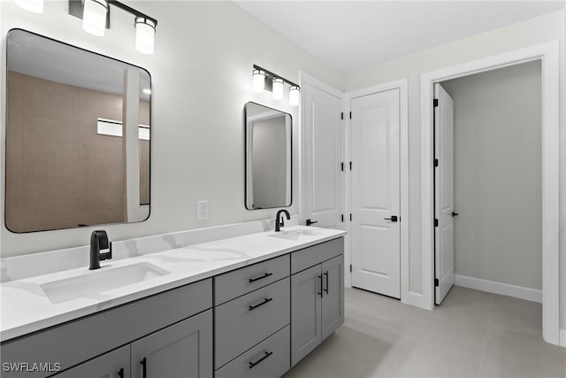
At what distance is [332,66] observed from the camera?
3205mm

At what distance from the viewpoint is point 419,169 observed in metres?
2.87

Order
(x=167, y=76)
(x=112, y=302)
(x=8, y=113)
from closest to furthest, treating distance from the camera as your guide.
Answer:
(x=112, y=302) → (x=8, y=113) → (x=167, y=76)

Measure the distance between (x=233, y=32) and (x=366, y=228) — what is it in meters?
2.42

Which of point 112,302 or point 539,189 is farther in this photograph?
point 539,189

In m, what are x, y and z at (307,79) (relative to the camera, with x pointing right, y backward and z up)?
(0.25, -2.82, 1.11)

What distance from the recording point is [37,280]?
114 cm

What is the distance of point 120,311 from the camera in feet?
3.23

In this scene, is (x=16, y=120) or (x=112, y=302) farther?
(x=16, y=120)

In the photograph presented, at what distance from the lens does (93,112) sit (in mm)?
1378

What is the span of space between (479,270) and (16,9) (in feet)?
14.6

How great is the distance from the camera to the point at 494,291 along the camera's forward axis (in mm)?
3221

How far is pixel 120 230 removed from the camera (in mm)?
1481

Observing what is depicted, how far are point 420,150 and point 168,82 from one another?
2.41 m

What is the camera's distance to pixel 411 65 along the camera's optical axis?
9.58 ft

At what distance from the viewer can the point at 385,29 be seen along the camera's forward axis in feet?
8.02

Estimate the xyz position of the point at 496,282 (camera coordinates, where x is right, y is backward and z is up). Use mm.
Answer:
(2471, -3225, -1084)

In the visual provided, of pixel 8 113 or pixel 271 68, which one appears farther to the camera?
pixel 271 68

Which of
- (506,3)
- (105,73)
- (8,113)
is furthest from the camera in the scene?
(506,3)

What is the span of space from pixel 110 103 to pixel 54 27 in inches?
14.7

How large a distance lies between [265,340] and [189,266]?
64 cm

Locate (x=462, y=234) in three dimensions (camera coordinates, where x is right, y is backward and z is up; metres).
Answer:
(2.24, -3.47, -0.56)

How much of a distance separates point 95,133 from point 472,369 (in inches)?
107
